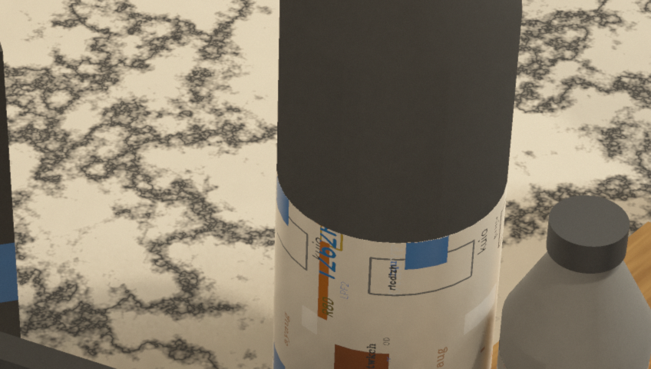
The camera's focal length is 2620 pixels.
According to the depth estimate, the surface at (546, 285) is 97.9cm from the camera.
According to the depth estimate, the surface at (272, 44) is 132.6cm from the camera.
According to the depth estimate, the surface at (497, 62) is 93.2cm from the camera.
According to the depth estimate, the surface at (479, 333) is 101.5cm from the camera.
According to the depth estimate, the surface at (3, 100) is 104.5cm from the camera.
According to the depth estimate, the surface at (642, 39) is 133.8cm from the camera.
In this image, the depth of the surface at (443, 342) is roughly 100.1cm.
